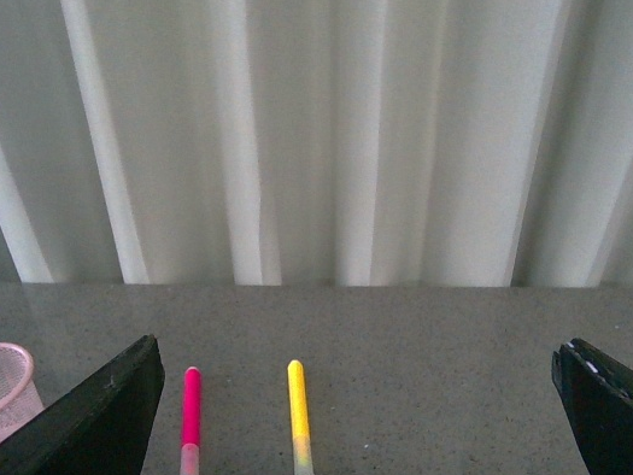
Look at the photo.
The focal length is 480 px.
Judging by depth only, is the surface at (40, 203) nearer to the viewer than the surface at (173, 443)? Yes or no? no
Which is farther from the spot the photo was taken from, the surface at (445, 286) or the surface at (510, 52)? the surface at (445, 286)
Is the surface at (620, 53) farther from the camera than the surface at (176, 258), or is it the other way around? the surface at (176, 258)
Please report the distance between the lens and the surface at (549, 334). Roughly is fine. 0.55 metres
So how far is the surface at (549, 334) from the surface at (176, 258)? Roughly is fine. 0.49 metres
